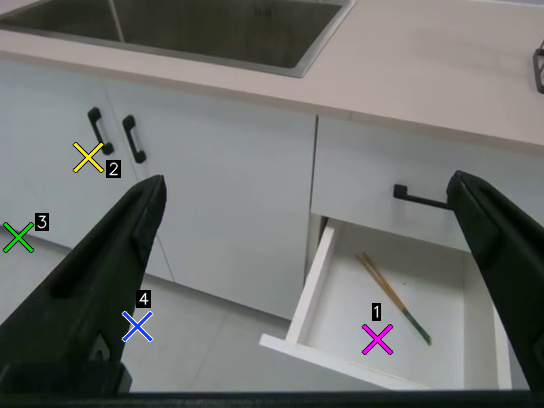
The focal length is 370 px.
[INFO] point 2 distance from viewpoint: 807 mm
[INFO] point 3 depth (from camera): 1271 mm
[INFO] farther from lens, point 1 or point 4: point 4
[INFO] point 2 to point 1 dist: 706 mm
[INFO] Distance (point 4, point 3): 568 mm
